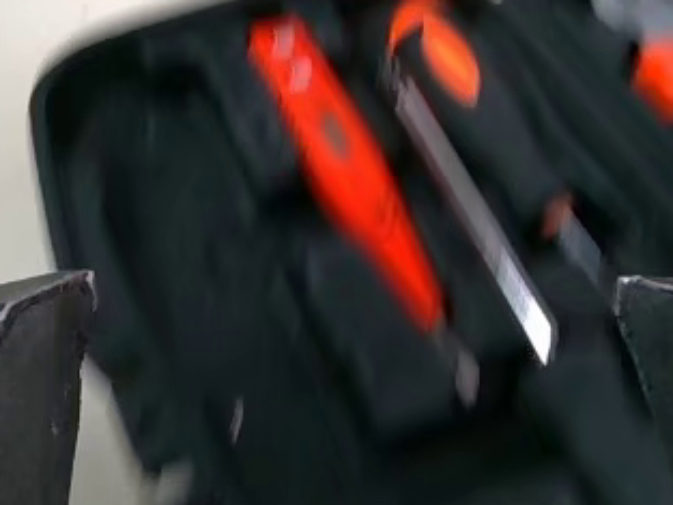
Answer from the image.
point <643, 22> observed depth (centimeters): 25.9
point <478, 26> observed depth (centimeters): 25.9
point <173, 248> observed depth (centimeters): 22.7
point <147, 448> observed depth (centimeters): 16.8
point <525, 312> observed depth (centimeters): 19.8
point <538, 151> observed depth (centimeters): 22.7
